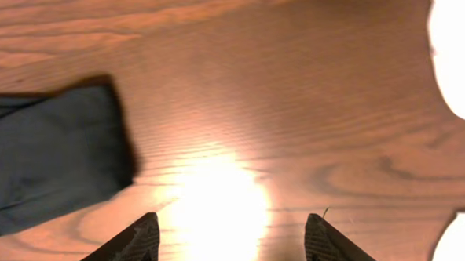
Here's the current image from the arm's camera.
Q1. Gripper needs to go left or right to reach the black garment at x=59, y=164?
A1. Left

Q2. In the direction the gripper is pointing, how far off is the black garment at x=59, y=164? Use centimetres.
A2. About 17.2 cm

